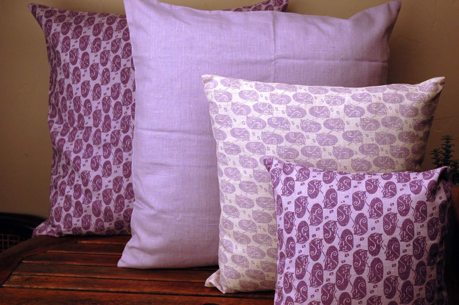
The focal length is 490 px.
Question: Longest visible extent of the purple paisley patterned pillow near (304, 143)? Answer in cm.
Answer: 51.0 centimetres

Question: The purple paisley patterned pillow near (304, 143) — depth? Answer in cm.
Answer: 96.5 centimetres

